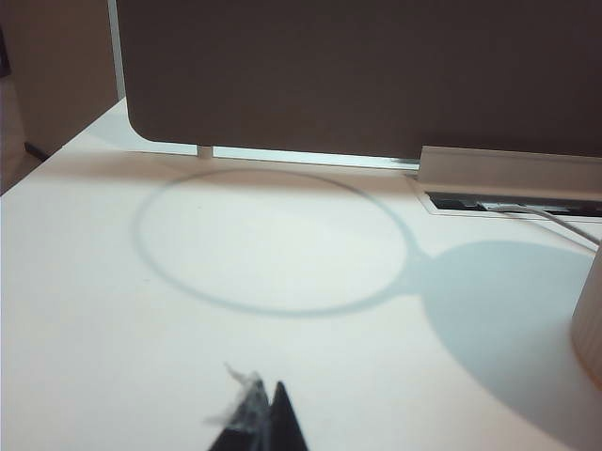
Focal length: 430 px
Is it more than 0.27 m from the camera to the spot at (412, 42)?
Yes
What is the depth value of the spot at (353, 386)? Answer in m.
0.292
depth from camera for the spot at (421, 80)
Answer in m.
0.602
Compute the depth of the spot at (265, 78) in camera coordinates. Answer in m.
0.587
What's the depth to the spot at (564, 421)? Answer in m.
0.282
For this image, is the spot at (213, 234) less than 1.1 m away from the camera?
Yes
